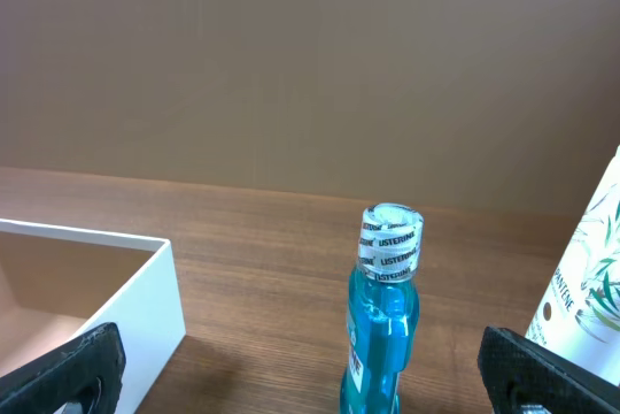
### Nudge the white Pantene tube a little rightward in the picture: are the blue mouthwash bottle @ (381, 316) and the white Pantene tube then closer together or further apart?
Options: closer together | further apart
further apart

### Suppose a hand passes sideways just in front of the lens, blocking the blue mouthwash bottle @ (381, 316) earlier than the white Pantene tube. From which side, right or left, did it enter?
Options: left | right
left

